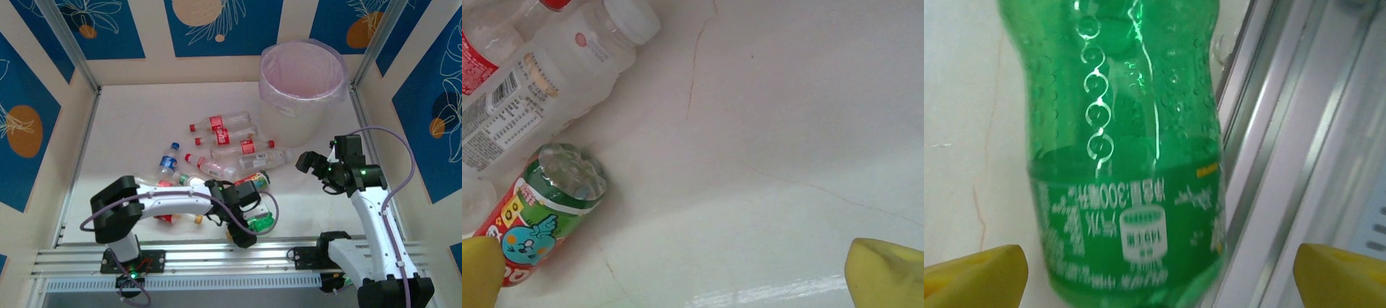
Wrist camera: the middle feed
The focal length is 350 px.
In the pointing direction, the distance still to close between the jaws and the cartoon-labelled bottle near (539, 214) is 121 millimetres.
In the left-right direction, the white-capped bottle near (539, 87) is displaced from the claw by 91 millimetres left.
Measured from the camera, the white-capped bottle near (539, 87) is 234 millimetres away.
The lateral offset of the cartoon-labelled bottle near (539, 214) from the gripper fingertips is 94 millimetres left.
